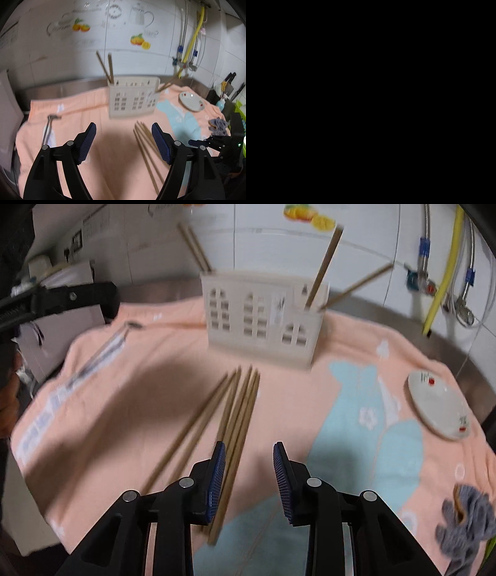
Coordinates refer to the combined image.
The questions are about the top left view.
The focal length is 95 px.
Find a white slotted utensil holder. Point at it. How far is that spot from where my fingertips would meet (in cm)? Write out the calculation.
Where the fingertips would meet: at (123, 124), depth ≈ 13.1 cm
White slotted utensil holder: at (132, 98), depth ≈ 30.1 cm
Ahead = object depth - fingertip depth = 30.1 - 13.1 = 17.0 cm
Right of the fingertips ≈ 2.6 cm
Down from the fingertips ≈ -3.7 cm
Total distance = √(ahead² + right² + down²) = √(17.0² + 2.6² + (-3.7)²) = 17.6 cm
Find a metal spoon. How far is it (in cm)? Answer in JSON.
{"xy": [46, 130], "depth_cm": 22.0}
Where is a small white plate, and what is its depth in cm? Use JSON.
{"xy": [191, 102], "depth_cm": 47.9}
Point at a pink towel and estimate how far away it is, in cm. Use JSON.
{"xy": [98, 154], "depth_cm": 22.7}
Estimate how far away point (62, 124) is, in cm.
28.2
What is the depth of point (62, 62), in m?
0.29
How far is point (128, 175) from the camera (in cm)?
18.5
